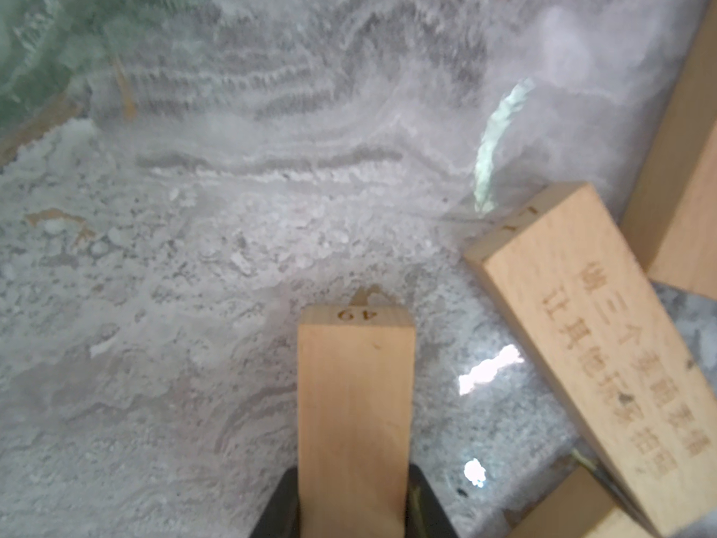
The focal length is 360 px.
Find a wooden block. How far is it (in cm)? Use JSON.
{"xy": [355, 385], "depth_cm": 7.5}
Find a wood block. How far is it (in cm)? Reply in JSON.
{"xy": [558, 271], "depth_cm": 7.1}
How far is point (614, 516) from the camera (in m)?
0.082
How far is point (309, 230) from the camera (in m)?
0.084
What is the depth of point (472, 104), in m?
0.079
